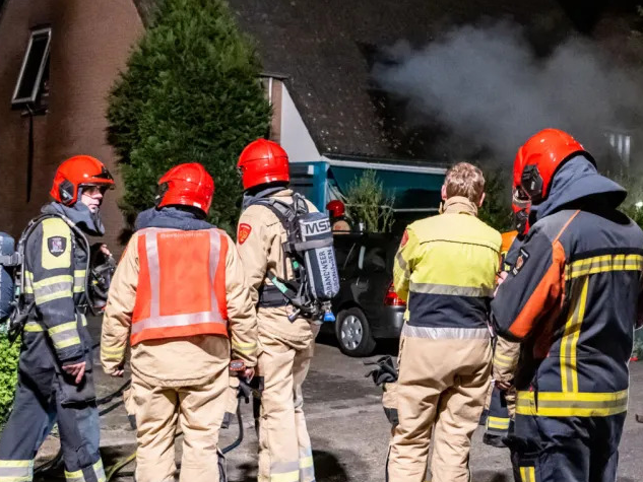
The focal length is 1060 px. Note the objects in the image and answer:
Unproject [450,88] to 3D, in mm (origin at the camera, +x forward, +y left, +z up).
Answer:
(24654, -3049, 3607)

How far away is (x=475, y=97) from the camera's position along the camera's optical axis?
24383mm

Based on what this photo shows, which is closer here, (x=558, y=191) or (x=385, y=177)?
(x=558, y=191)

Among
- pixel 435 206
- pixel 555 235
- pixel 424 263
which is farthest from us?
pixel 435 206

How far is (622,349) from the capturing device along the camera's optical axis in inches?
154

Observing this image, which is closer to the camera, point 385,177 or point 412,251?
point 412,251

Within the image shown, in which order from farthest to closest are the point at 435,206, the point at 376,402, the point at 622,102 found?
the point at 622,102
the point at 435,206
the point at 376,402

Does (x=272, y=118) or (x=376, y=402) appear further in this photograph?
(x=272, y=118)

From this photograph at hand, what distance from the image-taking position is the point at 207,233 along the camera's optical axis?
5.44 m

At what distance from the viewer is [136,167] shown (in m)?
17.9

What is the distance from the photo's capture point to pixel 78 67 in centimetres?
2271

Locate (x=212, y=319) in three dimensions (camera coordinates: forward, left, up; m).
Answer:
(5.34, 0.52, -0.38)

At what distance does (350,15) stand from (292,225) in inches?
777

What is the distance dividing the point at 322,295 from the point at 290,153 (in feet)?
53.4

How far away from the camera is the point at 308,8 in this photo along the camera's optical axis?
24154mm

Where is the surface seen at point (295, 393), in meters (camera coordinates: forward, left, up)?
(6.05, 0.13, -0.85)

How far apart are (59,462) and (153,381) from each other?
7.80 feet

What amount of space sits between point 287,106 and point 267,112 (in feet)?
10.9

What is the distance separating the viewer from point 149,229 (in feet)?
17.8

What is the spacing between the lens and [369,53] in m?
24.4

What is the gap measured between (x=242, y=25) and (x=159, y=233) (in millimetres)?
17483

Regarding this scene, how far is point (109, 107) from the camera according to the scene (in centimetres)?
1988

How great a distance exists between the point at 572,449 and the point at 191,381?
2157 millimetres
